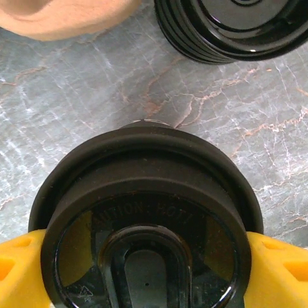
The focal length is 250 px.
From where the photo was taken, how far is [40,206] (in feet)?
0.296

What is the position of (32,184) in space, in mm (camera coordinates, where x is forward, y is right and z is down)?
(229, -112, 28)

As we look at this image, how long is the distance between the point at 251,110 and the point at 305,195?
0.322ft

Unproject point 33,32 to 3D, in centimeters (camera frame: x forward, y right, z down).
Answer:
(13.9, -6.8, -6.9)

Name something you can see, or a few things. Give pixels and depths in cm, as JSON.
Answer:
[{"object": "grey table", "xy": [6, 128], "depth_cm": 21.5}, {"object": "takeout coffee", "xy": [145, 224], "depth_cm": 7.6}]

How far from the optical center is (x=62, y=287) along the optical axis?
0.267ft

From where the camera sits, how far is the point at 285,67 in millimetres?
203

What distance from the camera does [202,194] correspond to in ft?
0.239

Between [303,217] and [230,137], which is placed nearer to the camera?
[230,137]

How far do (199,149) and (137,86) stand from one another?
0.136m

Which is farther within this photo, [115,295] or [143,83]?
[143,83]

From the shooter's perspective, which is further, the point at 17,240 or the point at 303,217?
the point at 303,217

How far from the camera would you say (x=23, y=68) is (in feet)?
0.664

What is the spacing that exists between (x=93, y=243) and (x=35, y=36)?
13.1cm

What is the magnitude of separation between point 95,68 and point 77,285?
6.56 inches

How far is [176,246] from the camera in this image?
0.251ft

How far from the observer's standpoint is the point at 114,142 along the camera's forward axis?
8.3cm

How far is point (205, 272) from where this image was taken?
0.274 feet
